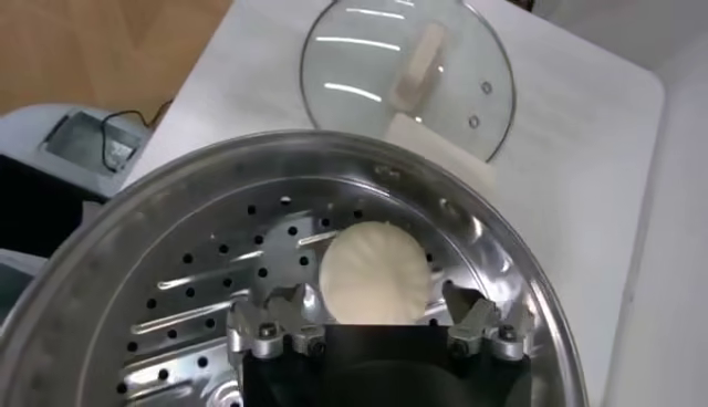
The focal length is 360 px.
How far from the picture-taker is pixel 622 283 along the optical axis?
44.7cm

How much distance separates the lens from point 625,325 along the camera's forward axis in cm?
43.2

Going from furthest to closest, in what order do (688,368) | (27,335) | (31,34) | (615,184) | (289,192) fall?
1. (31,34)
2. (615,184)
3. (688,368)
4. (289,192)
5. (27,335)

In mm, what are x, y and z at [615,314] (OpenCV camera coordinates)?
(314, 134, 438)

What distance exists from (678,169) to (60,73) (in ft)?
4.95

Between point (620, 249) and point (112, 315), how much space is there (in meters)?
0.54

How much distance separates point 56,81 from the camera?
42.98 inches

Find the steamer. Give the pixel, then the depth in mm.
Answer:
(198, 277), 254 mm

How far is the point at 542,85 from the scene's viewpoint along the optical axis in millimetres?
487

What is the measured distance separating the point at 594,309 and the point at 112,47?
4.654 feet

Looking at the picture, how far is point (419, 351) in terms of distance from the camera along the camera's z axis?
0.485 ft

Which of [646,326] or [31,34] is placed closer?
[646,326]

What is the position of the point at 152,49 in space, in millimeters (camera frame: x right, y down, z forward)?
(-661, -500, 1153)

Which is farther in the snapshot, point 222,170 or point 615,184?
point 615,184

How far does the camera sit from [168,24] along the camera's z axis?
1.17 metres

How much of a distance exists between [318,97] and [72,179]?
694mm

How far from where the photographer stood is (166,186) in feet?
0.76

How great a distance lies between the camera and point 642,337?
0.41 m
